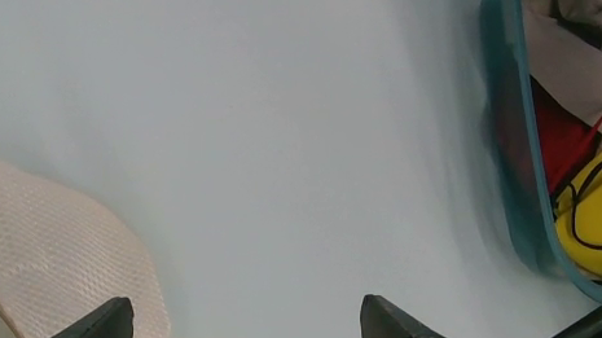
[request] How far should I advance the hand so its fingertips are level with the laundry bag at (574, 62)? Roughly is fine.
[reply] Around 30 centimeters to go.
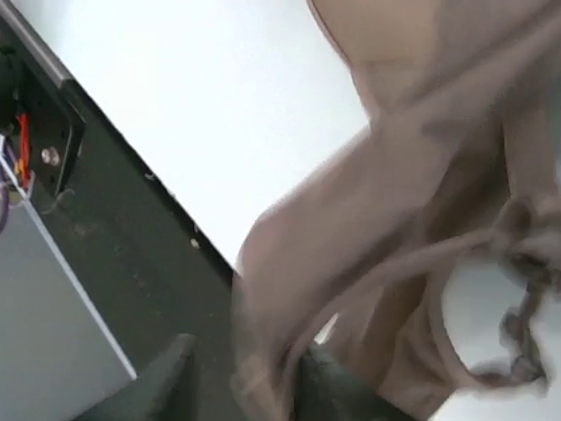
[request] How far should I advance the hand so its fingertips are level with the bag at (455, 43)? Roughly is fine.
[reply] Around 6 centimeters to go.
